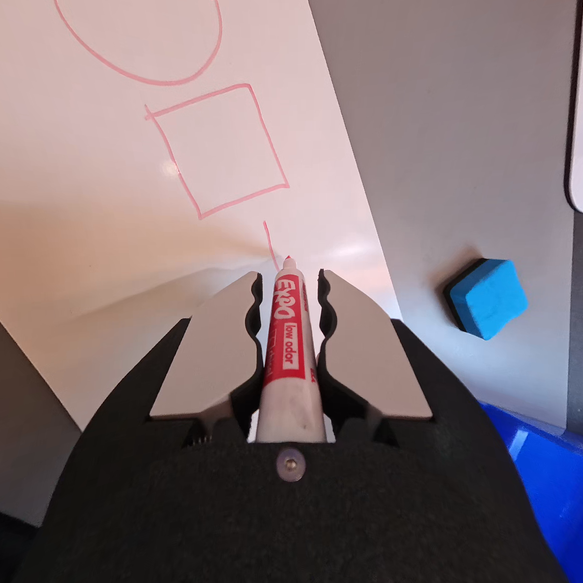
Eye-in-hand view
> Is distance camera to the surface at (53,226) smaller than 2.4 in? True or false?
False
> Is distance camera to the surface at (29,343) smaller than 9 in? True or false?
True
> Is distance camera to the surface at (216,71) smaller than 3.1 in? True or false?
False
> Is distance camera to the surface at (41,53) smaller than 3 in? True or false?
False
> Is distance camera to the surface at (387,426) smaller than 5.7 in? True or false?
True
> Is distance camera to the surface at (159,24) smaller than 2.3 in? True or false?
False
